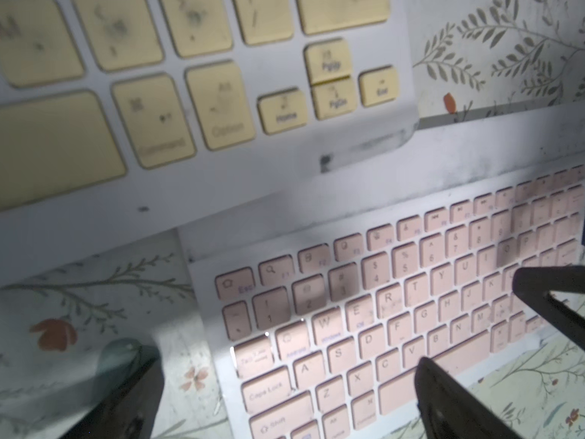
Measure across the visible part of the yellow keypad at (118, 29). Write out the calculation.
Physical size ≈ 1.4 cm
Edge pixels: (88, 40), (151, 19)
Size in the image = √((151 − 88)² + (40 − 19)²) = 66 px
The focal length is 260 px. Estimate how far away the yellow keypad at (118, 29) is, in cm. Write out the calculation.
Distance = focal length × physical size / size in the image = 260 × 1.4 / 66 = 5.5 cm
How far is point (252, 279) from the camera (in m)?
0.101
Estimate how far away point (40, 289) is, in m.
0.080
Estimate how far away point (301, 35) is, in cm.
6.9
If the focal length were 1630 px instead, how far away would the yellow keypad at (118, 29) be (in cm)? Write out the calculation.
Distance = focal length × physical size / size in the image = 1630 × 1.4 / 66 = 34.6 cm
